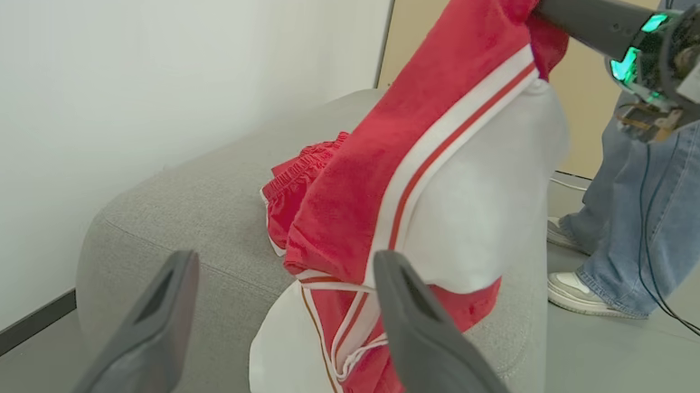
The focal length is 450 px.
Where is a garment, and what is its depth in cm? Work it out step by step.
Location: (425, 189)
Endpoints: (361, 122), (507, 264)
Span in the image = sqrt((507 - 361)^2 + (264 - 122)^2) = 204 px
Actual span ≈ 10.7 cm
Distance from the camera = focal length * actual span / span in the image = 450 * 10.7 / 204 = 23.6 cm
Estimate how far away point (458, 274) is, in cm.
22.4
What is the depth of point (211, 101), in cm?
109.8
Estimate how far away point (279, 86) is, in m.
1.377
